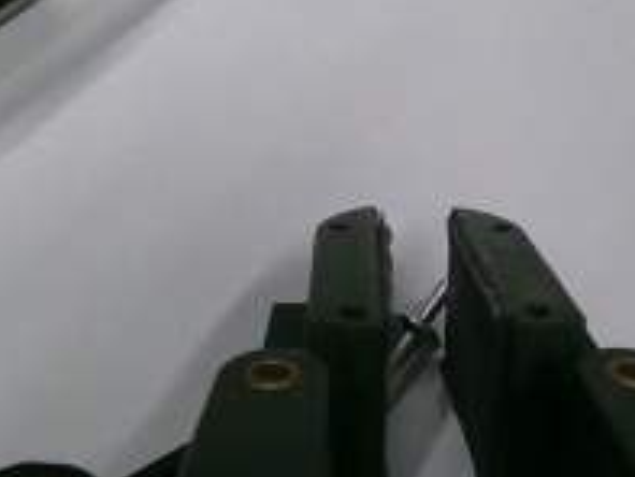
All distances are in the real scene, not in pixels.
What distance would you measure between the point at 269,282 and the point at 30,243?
0.123 feet

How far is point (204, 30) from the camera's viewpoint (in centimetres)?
13.6

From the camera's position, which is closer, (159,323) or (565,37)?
(159,323)

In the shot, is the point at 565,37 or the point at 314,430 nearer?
the point at 314,430

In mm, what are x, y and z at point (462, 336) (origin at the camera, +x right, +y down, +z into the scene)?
(19, 13, 89)

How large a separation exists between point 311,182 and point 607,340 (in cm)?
5.8

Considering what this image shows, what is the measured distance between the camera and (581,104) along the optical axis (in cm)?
14.0

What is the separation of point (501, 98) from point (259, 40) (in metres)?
0.048

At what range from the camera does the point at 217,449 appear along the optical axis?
2.41 inches

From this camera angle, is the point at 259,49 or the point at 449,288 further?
the point at 259,49

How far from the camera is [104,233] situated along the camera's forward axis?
115 millimetres

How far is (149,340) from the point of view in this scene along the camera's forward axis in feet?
0.353

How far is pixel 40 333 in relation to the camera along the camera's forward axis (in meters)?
0.106

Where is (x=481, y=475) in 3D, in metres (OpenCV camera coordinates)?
(0.020, 0.028, 0.081)

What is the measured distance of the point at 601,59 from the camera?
146mm

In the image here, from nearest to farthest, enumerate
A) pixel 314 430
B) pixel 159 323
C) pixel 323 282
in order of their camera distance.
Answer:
pixel 314 430 → pixel 323 282 → pixel 159 323

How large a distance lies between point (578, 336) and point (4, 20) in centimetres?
11.3

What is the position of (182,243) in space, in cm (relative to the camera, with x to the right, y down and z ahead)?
(-2.2, 0.1, 11.6)

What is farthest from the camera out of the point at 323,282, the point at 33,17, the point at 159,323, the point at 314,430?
the point at 33,17

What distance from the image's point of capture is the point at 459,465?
0.342ft

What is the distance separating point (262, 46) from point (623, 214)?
0.076 meters

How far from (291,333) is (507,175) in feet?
0.201

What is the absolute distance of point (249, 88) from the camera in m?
0.131
